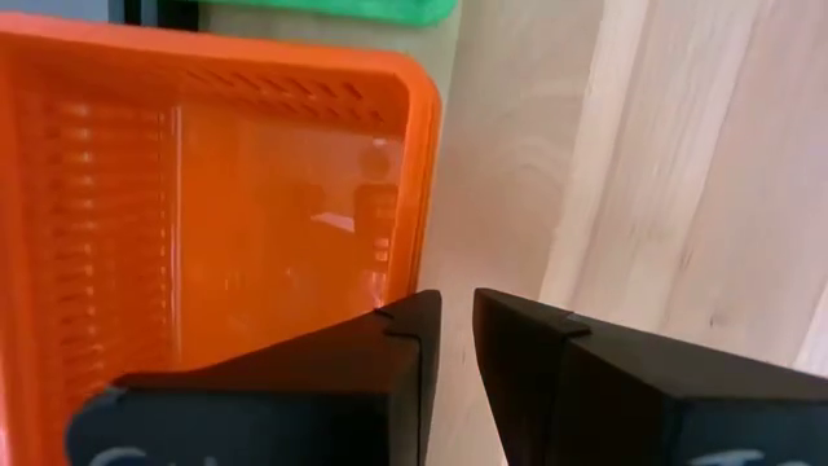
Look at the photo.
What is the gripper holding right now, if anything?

Nothing between its fingers

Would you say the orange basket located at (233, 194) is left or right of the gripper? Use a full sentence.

Relative to the gripper, the orange basket located at (233, 194) is on the left.

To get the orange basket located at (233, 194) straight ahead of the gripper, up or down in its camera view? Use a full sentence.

The gripper, to aim squarely at the orange basket located at (233, 194), must move in the image up.

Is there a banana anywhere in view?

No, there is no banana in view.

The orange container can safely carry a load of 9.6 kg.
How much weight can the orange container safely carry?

The orange container can safely carry 9.6 kg.

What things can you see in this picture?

There is an orange plastic basket, part of a green object, a light wooden surface and two dark gripper fingers.

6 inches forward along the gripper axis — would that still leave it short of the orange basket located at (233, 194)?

No

